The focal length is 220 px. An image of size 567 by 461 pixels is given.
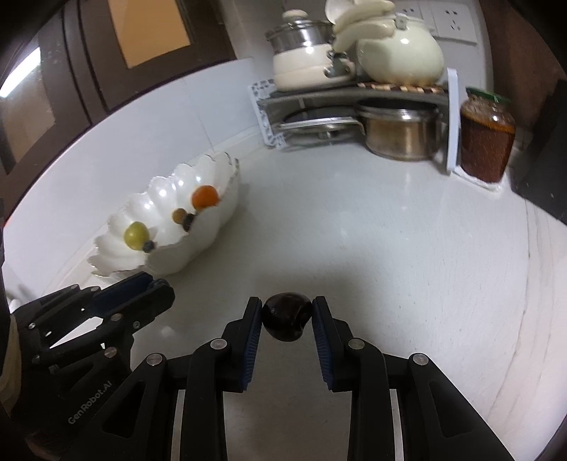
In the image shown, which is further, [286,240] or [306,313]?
[286,240]

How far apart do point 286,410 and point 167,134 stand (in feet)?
1.622

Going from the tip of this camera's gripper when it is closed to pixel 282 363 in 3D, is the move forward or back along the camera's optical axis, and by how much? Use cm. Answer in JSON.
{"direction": "forward", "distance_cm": 2.5}

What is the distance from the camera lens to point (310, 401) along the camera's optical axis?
12.7 cm

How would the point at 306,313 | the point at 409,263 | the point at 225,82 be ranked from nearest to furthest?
the point at 306,313, the point at 409,263, the point at 225,82

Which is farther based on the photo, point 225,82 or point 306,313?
point 225,82

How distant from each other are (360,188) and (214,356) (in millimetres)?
283

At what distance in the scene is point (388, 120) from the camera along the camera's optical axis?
0.270 metres

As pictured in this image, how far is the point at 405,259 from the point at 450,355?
0.341 ft

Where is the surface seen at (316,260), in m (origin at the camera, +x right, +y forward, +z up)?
(0.030, 0.221, -0.017)

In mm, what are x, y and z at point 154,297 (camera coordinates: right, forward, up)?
(-85, 119, -35)

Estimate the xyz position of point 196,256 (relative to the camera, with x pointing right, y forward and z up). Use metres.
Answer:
(-0.113, 0.260, -0.016)

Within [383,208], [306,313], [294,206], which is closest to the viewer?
[306,313]

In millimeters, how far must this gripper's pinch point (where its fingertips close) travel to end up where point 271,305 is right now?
18

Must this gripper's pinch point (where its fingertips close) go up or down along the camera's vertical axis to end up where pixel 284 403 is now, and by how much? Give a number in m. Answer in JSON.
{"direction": "down", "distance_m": 0.081}

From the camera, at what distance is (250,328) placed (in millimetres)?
91

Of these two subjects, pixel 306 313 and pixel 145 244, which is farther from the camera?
pixel 145 244

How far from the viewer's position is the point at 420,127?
0.264 m

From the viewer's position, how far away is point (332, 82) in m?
0.305

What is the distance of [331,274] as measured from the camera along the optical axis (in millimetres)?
204

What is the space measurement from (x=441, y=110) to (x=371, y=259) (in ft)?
1.001

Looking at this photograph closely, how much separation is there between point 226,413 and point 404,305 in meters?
0.171

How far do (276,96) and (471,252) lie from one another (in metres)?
0.417

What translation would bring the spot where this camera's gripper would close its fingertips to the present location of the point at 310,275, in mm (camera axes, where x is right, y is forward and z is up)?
(22, 81, 6)

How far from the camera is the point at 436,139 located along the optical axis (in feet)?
0.927

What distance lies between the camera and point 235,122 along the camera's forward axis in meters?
0.459

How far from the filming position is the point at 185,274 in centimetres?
25.7
